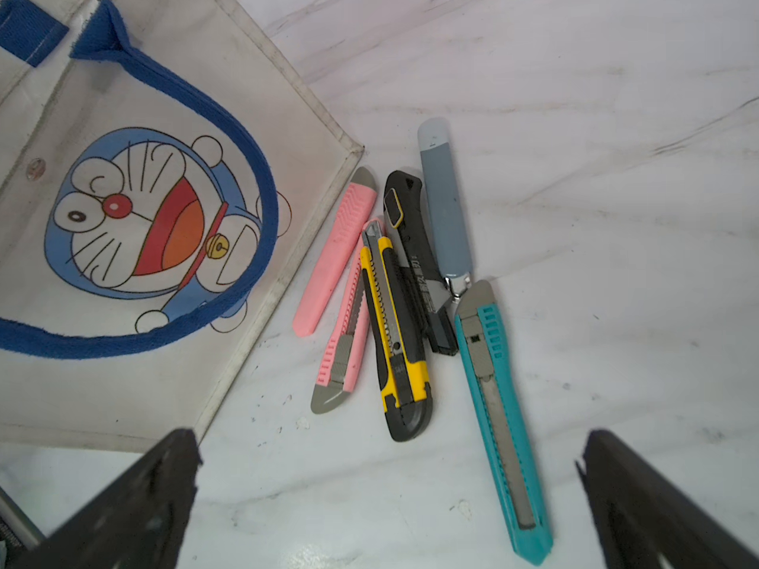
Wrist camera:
Under 0.1 metres from my fingertips to the teal knife at (481, 335)?
A) No
B) Yes
A
